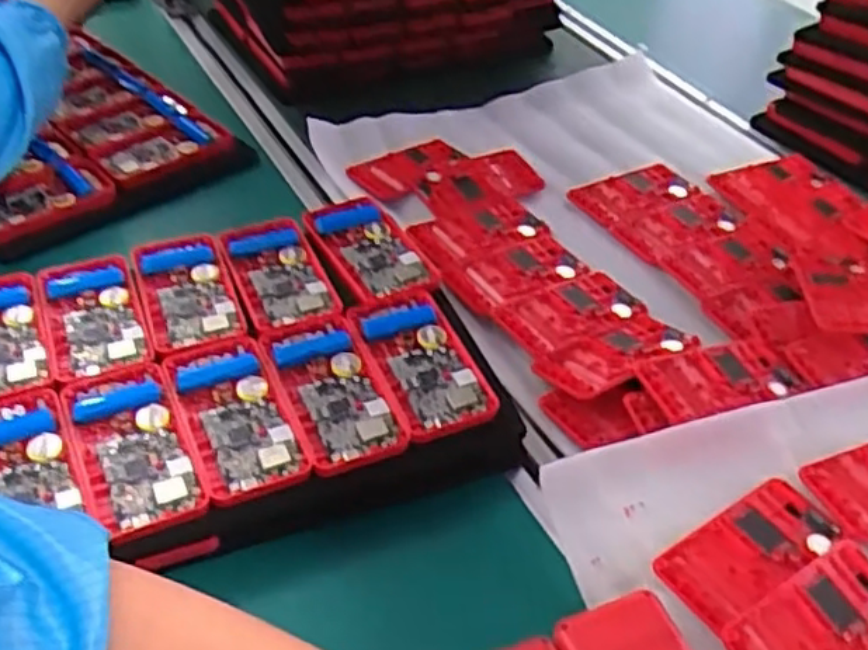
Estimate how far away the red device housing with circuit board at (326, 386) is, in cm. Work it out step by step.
Edges: (310, 324), (369, 464)
Actual size: about 9.6 cm
Size in the image = sqrt((369 - 310)^2 + (464 - 324)^2) = 152 px
Focal length: about 870 px
Depth = focal length * actual size / size in the image = 870 * 9.6 / 152 = 54.9 cm
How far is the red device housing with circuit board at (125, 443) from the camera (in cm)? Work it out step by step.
Edges: (110, 375), (158, 530)
Actual size: about 9.6 cm
Size in the image = sqrt((158 - 110)^2 + (530 - 375)^2) = 162 px
Depth = focal length * actual size / size in the image = 870 * 9.6 / 162 = 51.6 cm
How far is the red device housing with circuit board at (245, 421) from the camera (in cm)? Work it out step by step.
Edges: (214, 343), (268, 493)
Actual size: about 9.8 cm
Size in the image = sqrt((268 - 214)^2 + (493 - 343)^2) = 159 px
Depth = focal length * actual size / size in the image = 870 * 9.8 / 159 = 53.6 cm
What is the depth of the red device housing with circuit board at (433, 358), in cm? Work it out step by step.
Edges: (395, 301), (463, 430)
Actual size: about 9.5 cm
Size in the image = sqrt((463 - 395)^2 + (430 - 301)^2) = 146 px
Depth = focal length * actual size / size in the image = 870 * 9.5 / 146 = 56.6 cm
